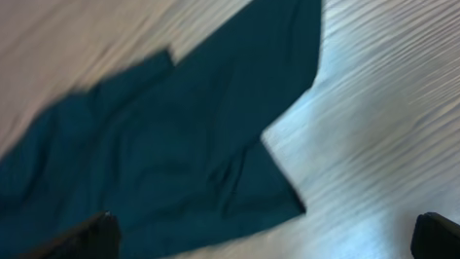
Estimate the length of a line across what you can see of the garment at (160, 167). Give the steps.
Real size ≈ 26.1 cm
Edges: (113, 75), (202, 247)
Size in the image = √((202 − 113)² + (247 − 75)²) = 194 px
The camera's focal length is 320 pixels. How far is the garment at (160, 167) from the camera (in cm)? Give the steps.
Depth = focal length × real size ÷ size in the image = 320 × 26.1 ÷ 194 = 43.1 cm
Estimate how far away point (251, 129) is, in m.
0.394
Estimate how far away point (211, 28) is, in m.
0.396
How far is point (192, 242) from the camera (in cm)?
42.3
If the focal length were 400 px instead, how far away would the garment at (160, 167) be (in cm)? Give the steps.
Depth = focal length × real size ÷ size in the image = 400 × 26.1 ÷ 194 = 53.8 cm
